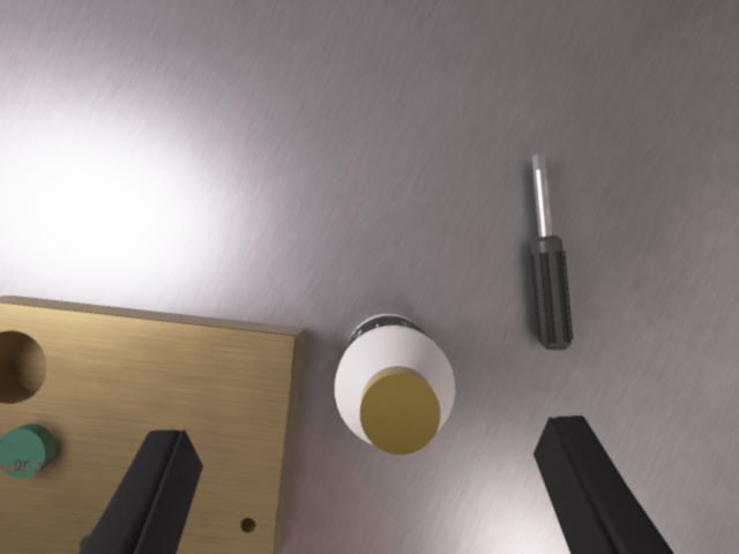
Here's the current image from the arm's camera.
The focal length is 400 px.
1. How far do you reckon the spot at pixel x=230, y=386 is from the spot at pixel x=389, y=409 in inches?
~4.7 inches
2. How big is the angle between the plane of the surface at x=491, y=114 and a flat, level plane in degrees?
~0°
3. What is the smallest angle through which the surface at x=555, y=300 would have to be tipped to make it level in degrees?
~7°
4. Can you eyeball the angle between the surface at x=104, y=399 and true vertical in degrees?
~90°
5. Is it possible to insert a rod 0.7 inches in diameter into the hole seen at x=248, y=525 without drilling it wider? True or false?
False
